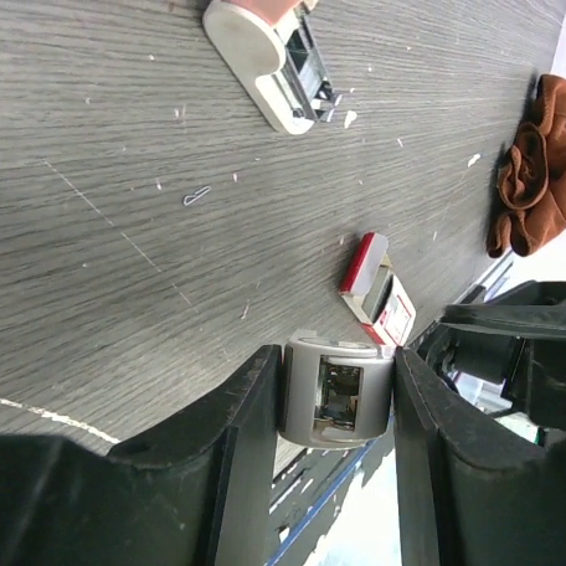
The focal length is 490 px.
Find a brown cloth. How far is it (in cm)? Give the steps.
Position in the image: (546, 152)
Opposite edges: (520, 254), (562, 78)
Apparent size = √((562 - 520)² + (254 - 78)²) = 181 px
True size ≈ 19.9 cm
Depth = focal length · true size / apparent size = 490 · 19.9 / 181 = 53.9 cm
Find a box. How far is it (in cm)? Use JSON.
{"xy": [372, 292], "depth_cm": 30.3}
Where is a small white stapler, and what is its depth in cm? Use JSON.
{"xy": [262, 37], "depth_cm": 13.8}
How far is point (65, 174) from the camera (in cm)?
12.3
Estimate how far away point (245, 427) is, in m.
0.088
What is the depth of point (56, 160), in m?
0.120
